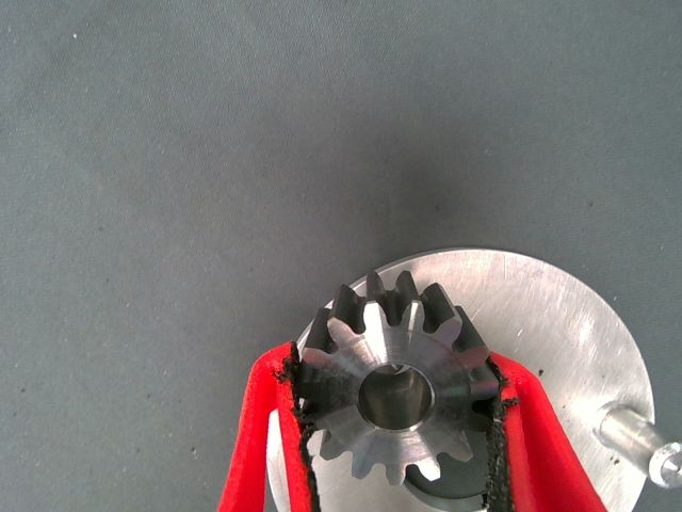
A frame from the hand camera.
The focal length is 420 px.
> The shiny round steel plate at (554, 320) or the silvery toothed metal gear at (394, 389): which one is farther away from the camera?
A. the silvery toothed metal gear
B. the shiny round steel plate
B
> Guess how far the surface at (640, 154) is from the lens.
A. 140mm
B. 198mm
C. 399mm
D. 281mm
A
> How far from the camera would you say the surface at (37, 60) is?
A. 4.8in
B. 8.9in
A
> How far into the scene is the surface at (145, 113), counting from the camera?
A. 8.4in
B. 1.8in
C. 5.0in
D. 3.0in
C
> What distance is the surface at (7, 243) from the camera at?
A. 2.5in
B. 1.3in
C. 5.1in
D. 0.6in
C
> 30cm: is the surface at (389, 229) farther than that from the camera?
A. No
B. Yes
A
